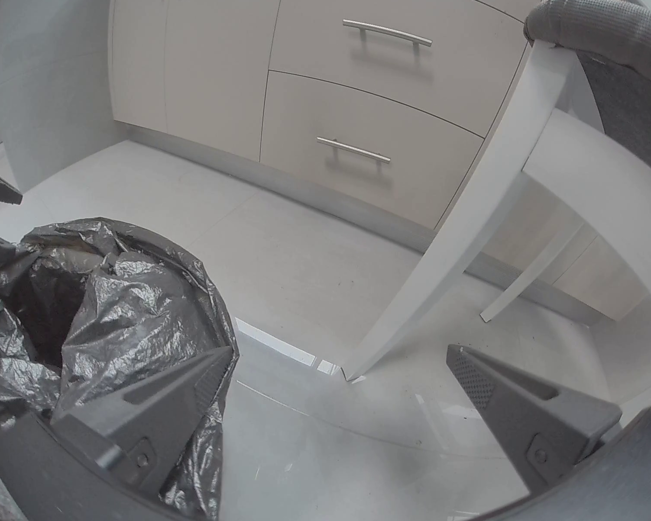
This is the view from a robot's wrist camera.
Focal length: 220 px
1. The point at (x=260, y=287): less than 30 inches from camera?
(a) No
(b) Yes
b
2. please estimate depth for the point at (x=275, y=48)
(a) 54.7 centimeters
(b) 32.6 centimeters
b
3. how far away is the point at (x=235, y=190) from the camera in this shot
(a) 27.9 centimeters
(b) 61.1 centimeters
b
